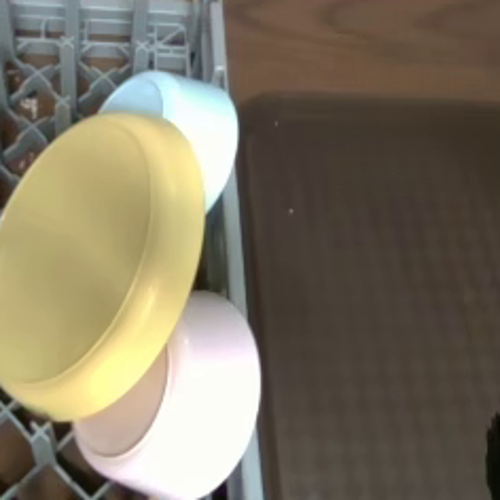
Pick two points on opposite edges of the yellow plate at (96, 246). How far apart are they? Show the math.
True size ≈ 16.4 cm
Edge pixels: (28, 404), (155, 120)
Size in pixels = √((155 − 28)² + (404 − 120)²) = 311 px
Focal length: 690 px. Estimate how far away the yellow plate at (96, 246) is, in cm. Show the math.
Depth = focal length × true size ÷ size in pixels = 690 × 16.4 ÷ 311 = 36.4 cm
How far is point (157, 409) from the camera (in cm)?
33.8
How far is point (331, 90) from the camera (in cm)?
61.7
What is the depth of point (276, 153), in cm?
56.7
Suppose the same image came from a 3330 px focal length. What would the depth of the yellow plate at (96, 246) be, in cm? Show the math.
Depth = focal length × true size ÷ size in pixels = 3330 × 16.4 ÷ 311 = 175.6 cm
